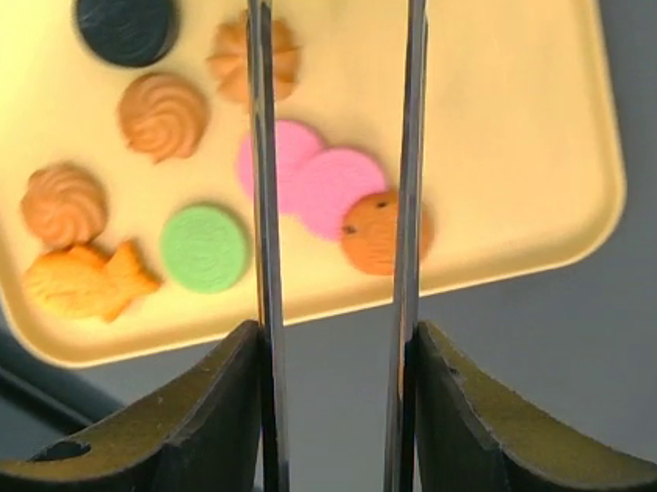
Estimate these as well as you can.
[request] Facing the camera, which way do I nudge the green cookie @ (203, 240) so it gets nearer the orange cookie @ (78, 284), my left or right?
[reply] right
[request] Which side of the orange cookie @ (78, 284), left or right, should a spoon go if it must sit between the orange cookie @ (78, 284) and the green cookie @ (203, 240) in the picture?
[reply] right
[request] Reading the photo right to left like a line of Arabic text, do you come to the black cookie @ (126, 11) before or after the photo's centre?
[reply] after
